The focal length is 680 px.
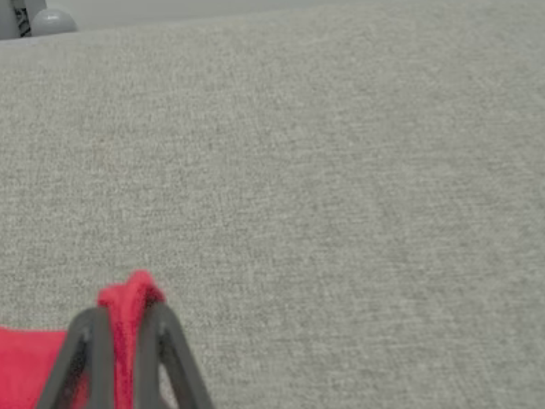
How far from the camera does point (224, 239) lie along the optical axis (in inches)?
7.66

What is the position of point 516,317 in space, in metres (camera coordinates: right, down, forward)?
(0.058, 0.028, 0.185)

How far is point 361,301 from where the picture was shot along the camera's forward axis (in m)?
0.183

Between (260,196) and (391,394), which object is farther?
(260,196)

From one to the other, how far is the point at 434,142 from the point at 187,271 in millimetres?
98

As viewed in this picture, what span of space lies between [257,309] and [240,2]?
44.5cm

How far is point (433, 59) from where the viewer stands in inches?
10.98

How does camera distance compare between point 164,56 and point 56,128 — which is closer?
point 56,128

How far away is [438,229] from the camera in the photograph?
20.5 cm

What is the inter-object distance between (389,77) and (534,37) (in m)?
0.068

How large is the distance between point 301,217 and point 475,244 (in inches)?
1.83

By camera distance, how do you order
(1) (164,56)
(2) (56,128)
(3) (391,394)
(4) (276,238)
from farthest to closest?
(1) (164,56), (2) (56,128), (4) (276,238), (3) (391,394)

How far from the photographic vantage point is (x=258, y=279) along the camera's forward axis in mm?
185

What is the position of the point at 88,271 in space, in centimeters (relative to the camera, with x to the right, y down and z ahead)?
(-5.0, 1.8, 18.1)

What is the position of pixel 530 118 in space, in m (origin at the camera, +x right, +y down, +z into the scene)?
(0.083, -0.028, 0.250)

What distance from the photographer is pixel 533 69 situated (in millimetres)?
276

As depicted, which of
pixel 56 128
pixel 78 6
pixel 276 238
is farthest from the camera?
pixel 78 6

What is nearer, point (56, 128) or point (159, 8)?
point (56, 128)

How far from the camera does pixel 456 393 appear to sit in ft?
0.547

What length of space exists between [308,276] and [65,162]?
8.8cm

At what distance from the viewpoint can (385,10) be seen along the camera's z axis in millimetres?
317

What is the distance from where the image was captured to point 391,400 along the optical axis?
0.536ft

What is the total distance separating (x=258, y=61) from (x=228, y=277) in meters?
0.120
